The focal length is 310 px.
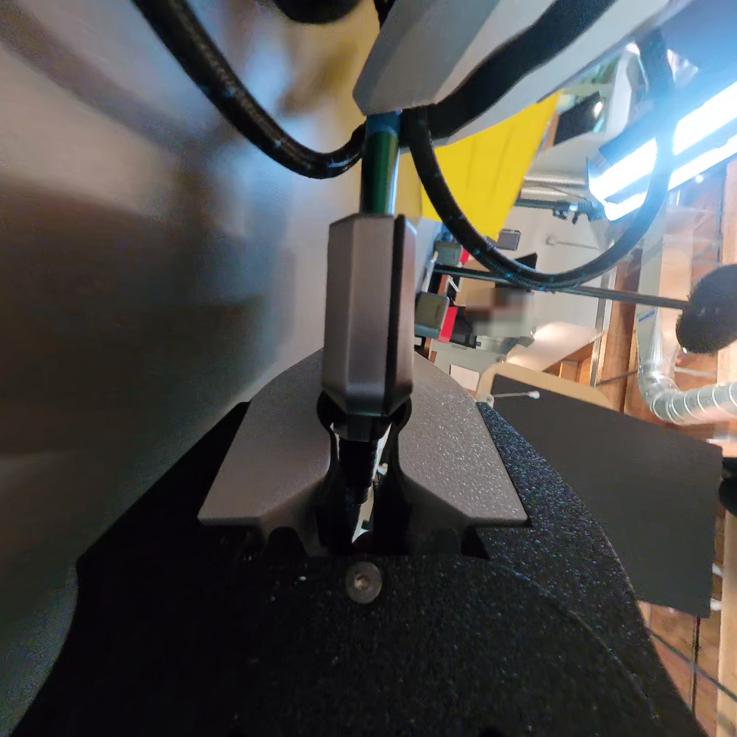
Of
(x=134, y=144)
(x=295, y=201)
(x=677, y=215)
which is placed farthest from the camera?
(x=677, y=215)

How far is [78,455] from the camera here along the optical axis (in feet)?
0.221

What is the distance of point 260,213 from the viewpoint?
0.343 ft

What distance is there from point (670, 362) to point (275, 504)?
3954 mm

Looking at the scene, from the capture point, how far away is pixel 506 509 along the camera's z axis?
65 mm

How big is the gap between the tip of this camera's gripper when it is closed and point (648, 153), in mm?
1050

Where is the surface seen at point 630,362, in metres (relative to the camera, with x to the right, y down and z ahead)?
(3.365, -0.076, 3.966)

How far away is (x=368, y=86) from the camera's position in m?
0.079

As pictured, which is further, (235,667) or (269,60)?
(269,60)

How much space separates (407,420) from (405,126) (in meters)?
0.085

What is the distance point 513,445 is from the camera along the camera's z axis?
0.081 m

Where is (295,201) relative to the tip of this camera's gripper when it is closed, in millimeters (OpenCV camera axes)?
(-27, -58, -22)

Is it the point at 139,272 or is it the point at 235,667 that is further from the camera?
the point at 139,272

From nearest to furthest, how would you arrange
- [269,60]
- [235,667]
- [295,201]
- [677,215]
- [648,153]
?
[235,667]
[269,60]
[295,201]
[648,153]
[677,215]

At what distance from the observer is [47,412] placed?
6.0 cm

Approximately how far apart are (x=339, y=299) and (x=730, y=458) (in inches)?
103.62

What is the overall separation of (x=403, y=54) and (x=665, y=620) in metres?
4.810

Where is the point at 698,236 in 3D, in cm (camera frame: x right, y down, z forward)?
(342.8, -137.2, 320.9)

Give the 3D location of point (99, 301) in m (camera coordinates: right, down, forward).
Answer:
(-0.056, -0.014, 0.064)

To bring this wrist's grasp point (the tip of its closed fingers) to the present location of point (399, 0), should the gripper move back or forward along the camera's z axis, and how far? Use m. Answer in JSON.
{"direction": "back", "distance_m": 0.078}

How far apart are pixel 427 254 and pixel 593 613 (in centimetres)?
60.1

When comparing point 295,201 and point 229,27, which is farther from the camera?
point 295,201

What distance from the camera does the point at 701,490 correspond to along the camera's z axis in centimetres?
53.0

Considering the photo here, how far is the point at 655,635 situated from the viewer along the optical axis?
279.3 centimetres

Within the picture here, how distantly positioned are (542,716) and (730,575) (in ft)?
12.374

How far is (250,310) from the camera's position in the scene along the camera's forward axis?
11.3cm

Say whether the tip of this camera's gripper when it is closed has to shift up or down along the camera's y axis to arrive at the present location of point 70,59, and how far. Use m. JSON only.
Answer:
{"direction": "up", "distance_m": 0.042}
